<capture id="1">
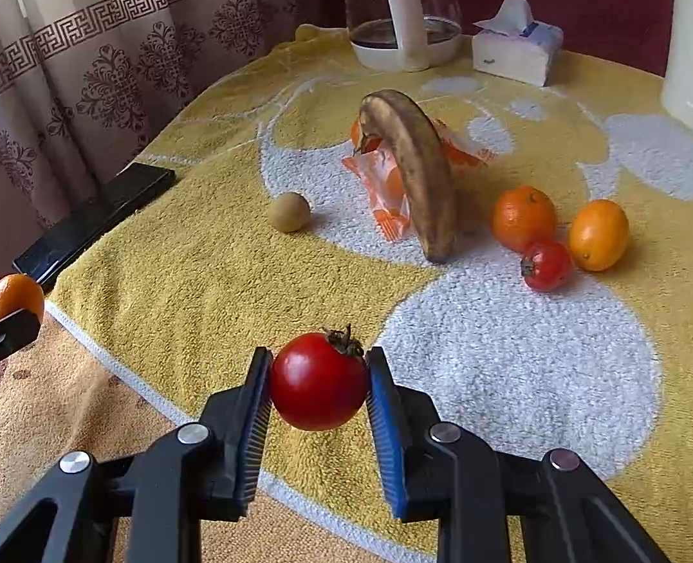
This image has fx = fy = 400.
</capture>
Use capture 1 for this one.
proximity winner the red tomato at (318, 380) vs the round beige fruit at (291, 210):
red tomato
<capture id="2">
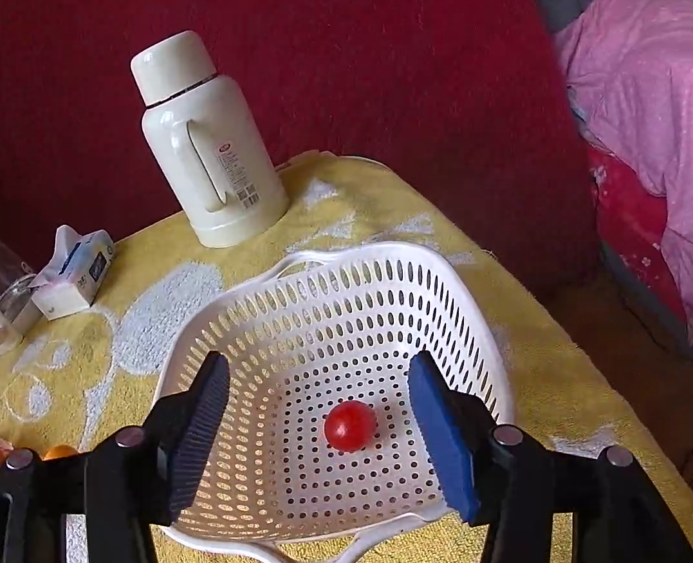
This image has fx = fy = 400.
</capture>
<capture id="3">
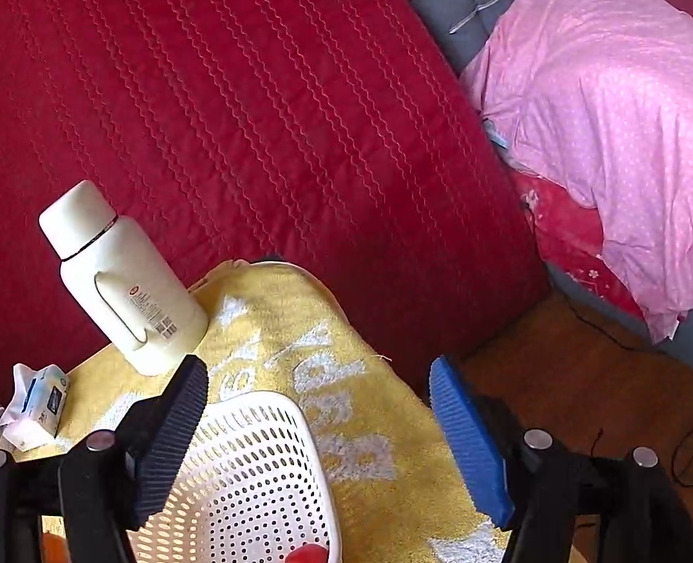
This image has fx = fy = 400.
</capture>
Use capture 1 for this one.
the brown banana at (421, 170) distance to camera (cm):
20.1
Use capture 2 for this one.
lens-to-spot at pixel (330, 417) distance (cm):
20.2
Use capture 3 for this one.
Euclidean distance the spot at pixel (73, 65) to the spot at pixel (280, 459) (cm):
106.6
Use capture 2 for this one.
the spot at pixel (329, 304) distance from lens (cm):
24.9
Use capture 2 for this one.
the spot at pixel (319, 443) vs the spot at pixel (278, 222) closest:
spot at pixel (319, 443)
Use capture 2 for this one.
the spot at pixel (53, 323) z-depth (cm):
43.2
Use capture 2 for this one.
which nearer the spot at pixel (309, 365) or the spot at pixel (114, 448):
spot at pixel (114, 448)
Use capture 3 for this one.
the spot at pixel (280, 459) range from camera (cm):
26.8
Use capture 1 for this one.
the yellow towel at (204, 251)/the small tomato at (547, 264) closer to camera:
small tomato
